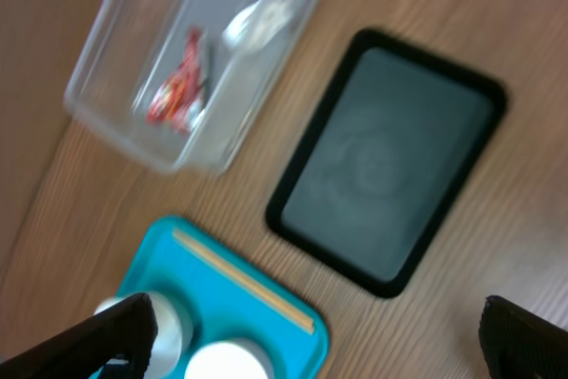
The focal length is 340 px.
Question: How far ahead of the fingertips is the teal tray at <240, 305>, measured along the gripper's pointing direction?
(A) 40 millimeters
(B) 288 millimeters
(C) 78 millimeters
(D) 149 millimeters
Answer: B

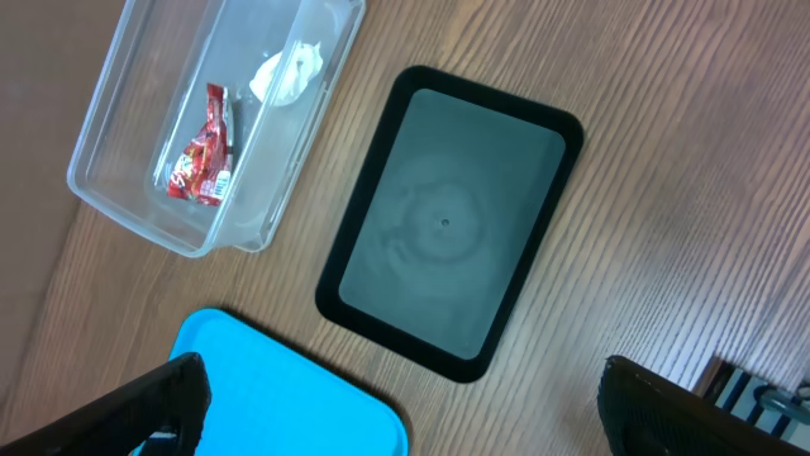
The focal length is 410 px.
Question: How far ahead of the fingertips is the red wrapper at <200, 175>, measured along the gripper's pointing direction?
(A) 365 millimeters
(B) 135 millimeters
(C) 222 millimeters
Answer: A

